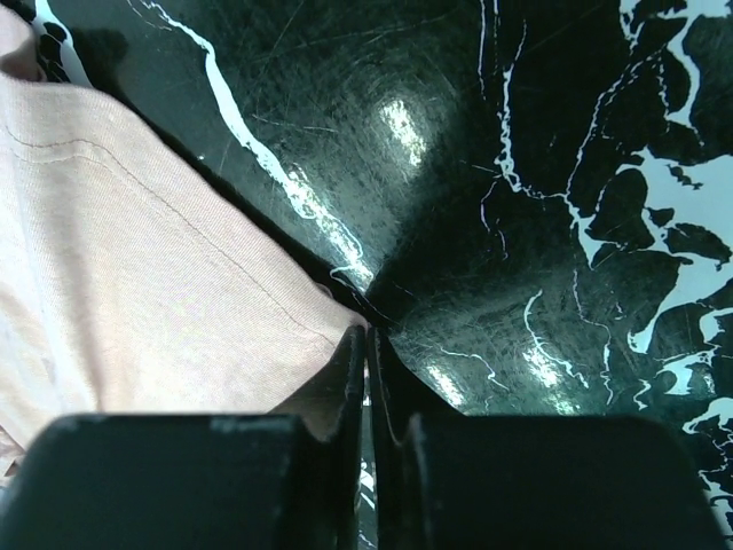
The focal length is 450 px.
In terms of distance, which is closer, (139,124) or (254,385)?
(139,124)

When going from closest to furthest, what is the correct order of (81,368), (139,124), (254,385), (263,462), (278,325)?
(263,462) → (139,124) → (278,325) → (254,385) → (81,368)

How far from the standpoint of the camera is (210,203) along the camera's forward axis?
0.136 metres

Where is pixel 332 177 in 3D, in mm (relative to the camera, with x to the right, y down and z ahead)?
(-10, -27, 119)

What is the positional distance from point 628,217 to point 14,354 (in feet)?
1.024

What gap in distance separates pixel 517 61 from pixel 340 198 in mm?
55

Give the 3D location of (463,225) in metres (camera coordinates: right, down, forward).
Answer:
(0.024, -0.014, 0.116)

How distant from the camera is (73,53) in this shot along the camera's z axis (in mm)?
121

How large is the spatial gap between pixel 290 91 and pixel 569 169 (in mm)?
67

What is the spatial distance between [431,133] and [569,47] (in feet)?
0.105

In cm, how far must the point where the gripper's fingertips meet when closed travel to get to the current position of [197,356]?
9.1

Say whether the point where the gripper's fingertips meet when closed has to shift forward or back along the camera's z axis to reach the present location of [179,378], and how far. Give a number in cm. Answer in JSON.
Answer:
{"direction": "forward", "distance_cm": 6.8}

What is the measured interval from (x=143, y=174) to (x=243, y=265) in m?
0.041

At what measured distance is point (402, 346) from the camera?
0.153 metres

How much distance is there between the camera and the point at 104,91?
0.126 m

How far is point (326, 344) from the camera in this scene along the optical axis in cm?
15.8

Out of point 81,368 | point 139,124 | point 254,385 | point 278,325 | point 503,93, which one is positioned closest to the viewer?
point 503,93

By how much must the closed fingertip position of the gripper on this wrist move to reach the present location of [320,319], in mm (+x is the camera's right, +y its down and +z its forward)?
(-15, -6, 1)

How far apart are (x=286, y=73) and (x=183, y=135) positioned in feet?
0.132

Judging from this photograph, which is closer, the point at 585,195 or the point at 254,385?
the point at 585,195

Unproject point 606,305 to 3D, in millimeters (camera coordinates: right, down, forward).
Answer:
(62, 7, 117)

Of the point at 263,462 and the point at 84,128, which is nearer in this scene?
the point at 263,462

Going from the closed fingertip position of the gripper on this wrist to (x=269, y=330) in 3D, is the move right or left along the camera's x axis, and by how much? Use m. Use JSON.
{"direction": "left", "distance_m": 0.036}

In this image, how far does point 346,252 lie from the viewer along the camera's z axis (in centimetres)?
13.4

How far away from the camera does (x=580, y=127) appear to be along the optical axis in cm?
9.2

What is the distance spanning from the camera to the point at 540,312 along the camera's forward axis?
12.5 centimetres

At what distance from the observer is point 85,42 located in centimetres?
11.8
